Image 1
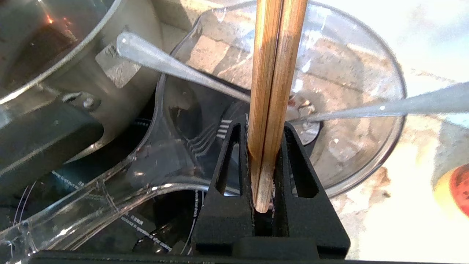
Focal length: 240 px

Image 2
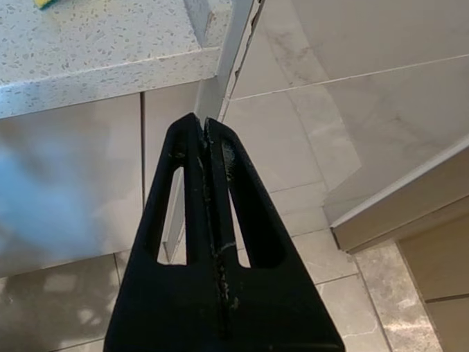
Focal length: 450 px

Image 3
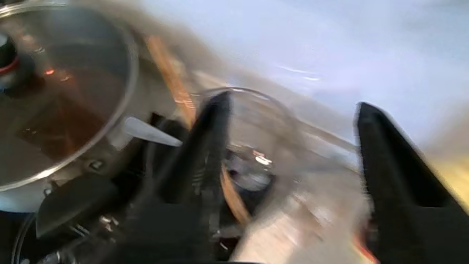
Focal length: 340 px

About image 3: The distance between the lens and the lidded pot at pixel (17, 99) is 456 millimetres.
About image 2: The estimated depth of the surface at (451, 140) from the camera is 695 millimetres.
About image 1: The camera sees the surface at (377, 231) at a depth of 197 millimetres.
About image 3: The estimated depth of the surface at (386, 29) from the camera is 341 millimetres.
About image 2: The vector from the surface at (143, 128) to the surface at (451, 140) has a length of 473 millimetres.
